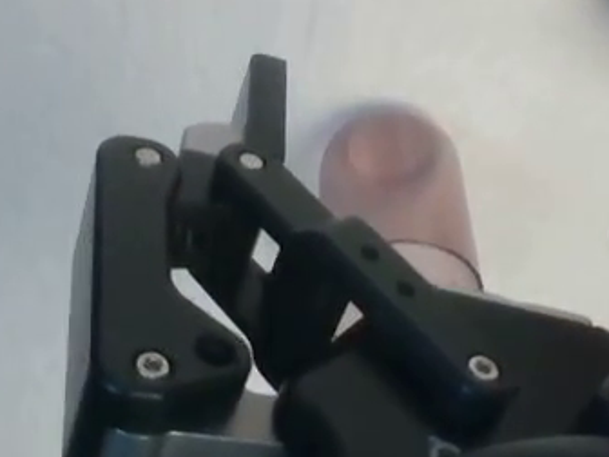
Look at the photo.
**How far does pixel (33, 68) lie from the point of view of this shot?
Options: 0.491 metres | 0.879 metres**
0.491 metres

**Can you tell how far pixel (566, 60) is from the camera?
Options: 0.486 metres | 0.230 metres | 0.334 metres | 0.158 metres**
0.486 metres

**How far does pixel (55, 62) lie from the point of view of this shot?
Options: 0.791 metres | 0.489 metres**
0.489 metres

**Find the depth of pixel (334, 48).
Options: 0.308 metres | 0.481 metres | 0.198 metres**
0.481 metres

